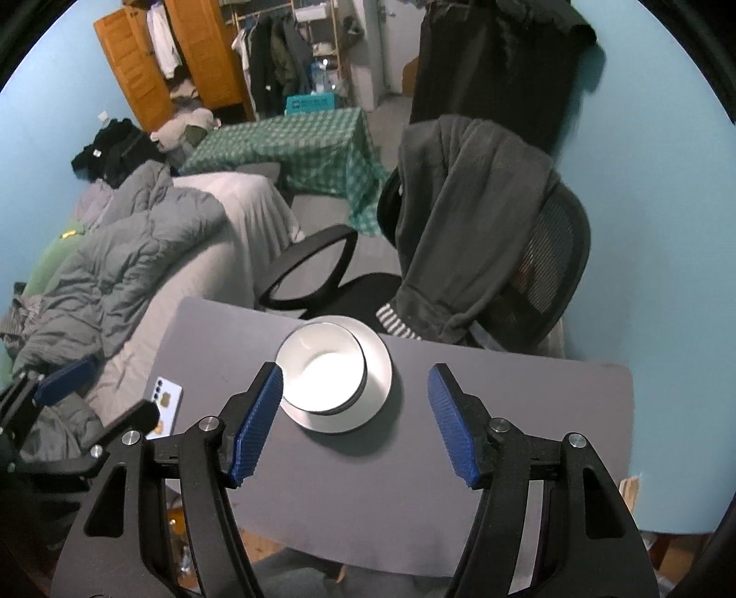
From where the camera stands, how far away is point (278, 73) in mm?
1365

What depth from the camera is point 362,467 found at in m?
0.341

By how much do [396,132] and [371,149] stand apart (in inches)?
20.52

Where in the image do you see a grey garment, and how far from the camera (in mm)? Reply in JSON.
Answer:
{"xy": [474, 239], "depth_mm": 455}

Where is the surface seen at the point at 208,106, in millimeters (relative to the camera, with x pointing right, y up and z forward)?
(-1173, 1514, 1624)

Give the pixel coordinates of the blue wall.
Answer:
[667, 230]

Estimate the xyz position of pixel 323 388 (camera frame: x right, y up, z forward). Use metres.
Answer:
(-0.037, -0.097, 0.297)

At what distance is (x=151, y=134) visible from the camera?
135.8cm

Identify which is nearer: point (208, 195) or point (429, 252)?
point (429, 252)

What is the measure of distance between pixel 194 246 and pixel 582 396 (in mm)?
1122

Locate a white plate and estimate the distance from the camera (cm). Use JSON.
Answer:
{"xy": [380, 385], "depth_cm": 34.6}

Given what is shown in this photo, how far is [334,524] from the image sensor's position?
0.301 meters

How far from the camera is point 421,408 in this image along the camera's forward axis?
14.70 inches

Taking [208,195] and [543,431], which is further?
[208,195]

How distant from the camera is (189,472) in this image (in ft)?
0.189

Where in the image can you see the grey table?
(506, 414)

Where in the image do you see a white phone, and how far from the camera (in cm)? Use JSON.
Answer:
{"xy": [166, 405], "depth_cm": 39.2}

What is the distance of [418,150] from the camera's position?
0.426m

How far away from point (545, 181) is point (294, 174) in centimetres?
136.4

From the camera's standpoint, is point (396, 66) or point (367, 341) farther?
point (396, 66)

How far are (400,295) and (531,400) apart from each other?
1.287ft

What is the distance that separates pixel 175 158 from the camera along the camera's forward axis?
4.649 feet
